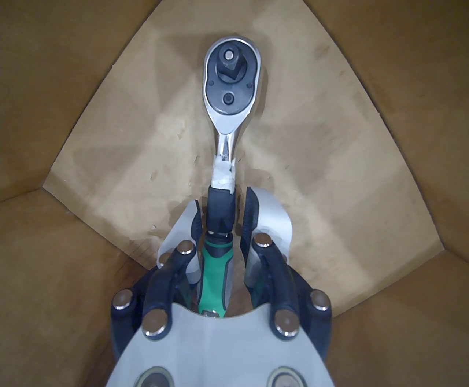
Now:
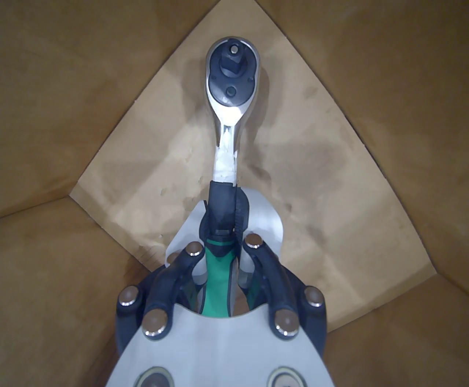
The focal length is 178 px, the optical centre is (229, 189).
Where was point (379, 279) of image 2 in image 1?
[388, 258]
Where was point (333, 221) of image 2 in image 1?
[344, 199]
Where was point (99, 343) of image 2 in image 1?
[91, 352]
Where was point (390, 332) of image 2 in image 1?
[401, 312]
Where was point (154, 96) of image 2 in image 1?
[136, 59]
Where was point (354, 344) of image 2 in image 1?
[365, 326]
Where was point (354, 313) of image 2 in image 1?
[362, 295]
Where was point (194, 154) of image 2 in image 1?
[188, 129]
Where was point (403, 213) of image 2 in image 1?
[416, 188]
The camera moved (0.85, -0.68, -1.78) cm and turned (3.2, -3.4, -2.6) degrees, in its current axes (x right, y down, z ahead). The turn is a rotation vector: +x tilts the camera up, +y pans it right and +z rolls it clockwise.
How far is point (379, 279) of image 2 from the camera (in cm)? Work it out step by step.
In image 1: (388, 258)
Lens distortion: too large to triangulate
Estimated depth ~ 15.1 cm
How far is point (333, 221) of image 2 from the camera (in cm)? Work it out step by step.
In image 1: (344, 199)
Lens distortion: small
Without the rotation = (344, 199) rotated by (-3.2, 3.4, 2.6) degrees = (359, 215)
Disparity in x = 359 - 333 = 26 px
Pixels from centre = 359 - 229 = 130 px
Depth = (focal length * move right - pixels from centre * move ahead) / disparity = (178 * 0.85 - 130 * (-1.78)) / 26 = (151.3 - (-231.4)) / 26 = 382.7 / 26 = 14.7 cm
